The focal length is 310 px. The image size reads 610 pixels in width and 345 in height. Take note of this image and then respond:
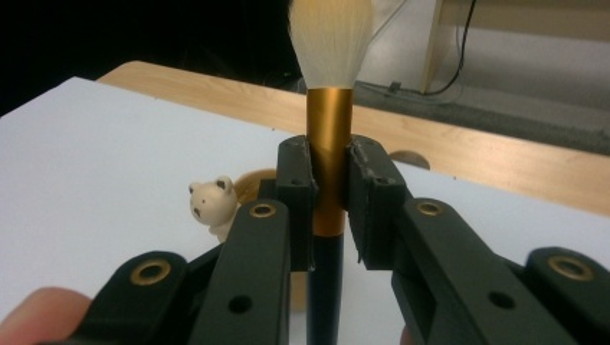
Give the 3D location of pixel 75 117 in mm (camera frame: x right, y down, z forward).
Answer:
(-324, -78, 439)

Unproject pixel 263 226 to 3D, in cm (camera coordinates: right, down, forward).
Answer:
(-0.8, 1.1, 6.6)

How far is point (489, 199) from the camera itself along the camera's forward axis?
27.2cm

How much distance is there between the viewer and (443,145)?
1.151 feet

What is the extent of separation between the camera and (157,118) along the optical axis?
1.354ft

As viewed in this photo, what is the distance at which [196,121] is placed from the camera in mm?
398

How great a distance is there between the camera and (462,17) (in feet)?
4.103

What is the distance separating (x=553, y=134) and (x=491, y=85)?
0.404 meters

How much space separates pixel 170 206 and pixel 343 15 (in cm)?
27.6

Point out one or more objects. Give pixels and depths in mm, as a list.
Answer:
- makeup brush [330,108]: 84 mm
- little white bear [212,206]: 173 mm

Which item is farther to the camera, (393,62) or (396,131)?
(393,62)

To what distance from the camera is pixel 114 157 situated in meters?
0.368

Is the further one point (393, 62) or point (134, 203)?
point (393, 62)

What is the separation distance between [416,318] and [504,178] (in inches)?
11.85

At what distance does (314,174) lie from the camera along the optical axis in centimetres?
9.3

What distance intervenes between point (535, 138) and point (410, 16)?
1387 millimetres

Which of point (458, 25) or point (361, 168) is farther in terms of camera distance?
point (458, 25)

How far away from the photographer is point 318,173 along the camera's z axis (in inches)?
3.62
